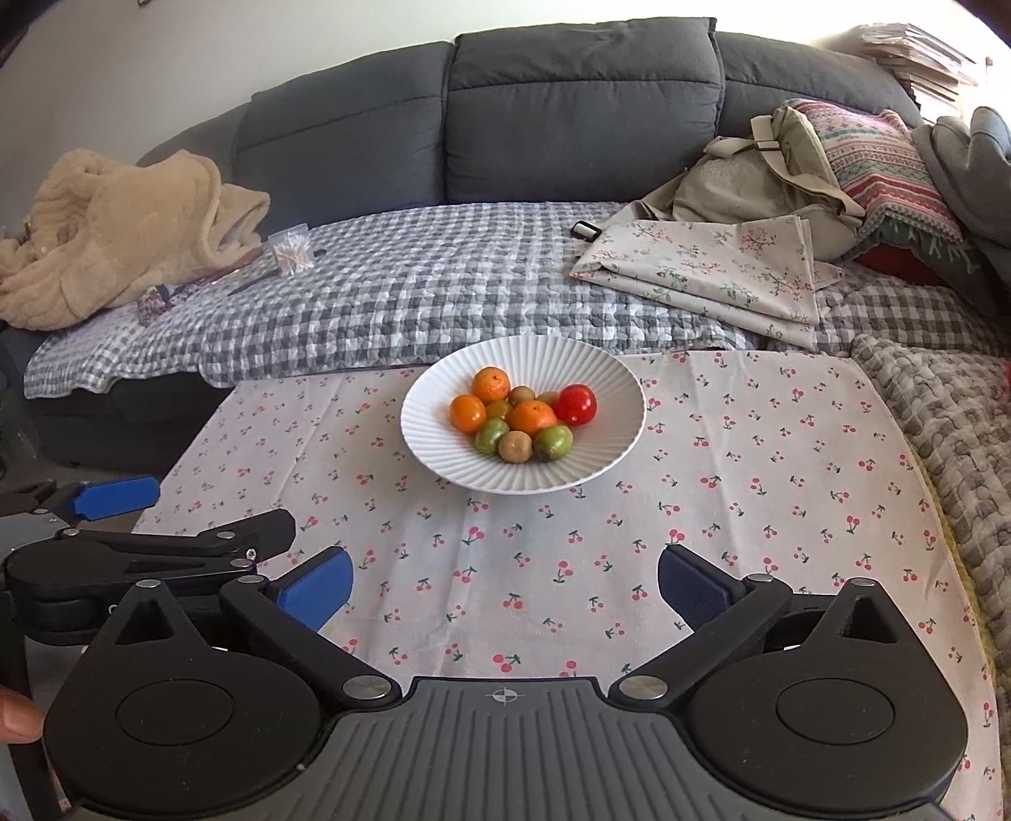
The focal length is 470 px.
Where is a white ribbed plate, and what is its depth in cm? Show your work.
Position in the image: (436, 455)
Opposite edges: (401, 422), (645, 408)
Span in pixels = √((645 − 401)² + (422 − 408)²) = 244 px
Actual span ≈ 21.4 cm
Distance = focal length × actual span / span in pixels = 470 × 21.4 / 244 = 41.2 cm
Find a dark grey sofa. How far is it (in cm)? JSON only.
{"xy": [569, 120], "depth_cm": 78.2}
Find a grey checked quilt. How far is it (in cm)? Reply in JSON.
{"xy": [411, 291], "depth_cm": 57.4}
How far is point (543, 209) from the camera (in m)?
0.832
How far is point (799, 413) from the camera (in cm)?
40.1
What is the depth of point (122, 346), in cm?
73.6
